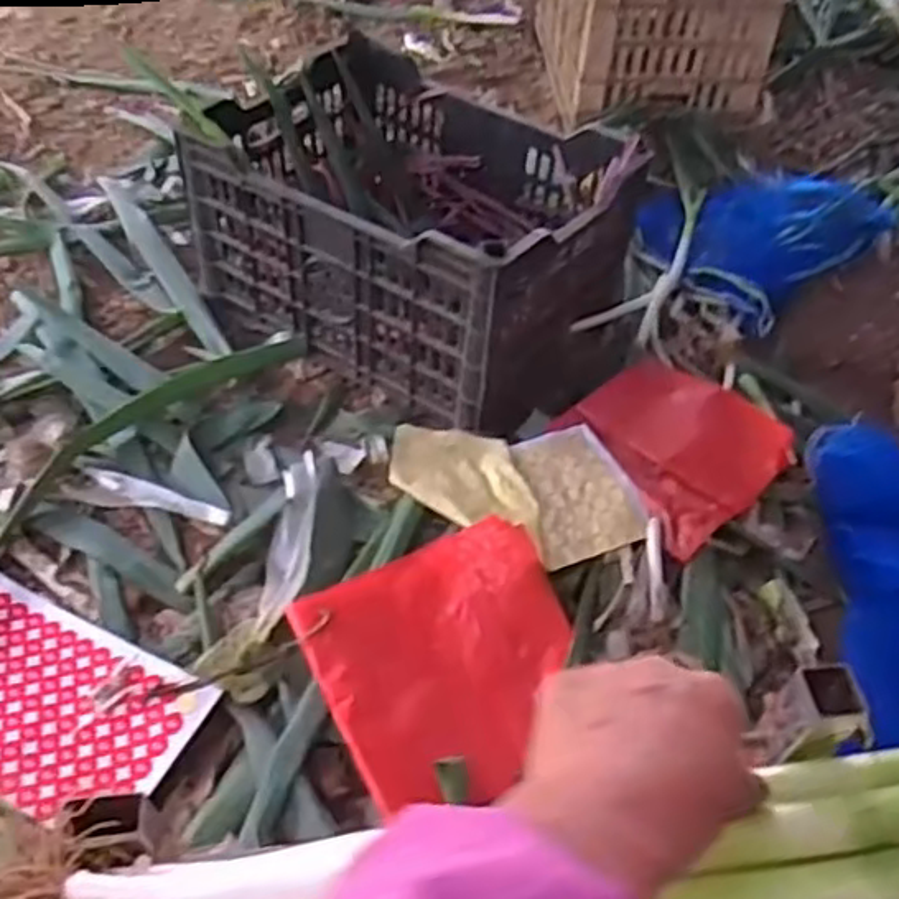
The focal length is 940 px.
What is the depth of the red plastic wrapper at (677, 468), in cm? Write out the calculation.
Edges: (617, 374), (748, 510)
Real size ≈ 21.2 cm
Size in pixels = √((748 - 617)² + (510 - 374)²) = 189 px
Distance from the camera = focal length × real size / size in pixels = 940 × 21.2 / 189 = 105.4 cm
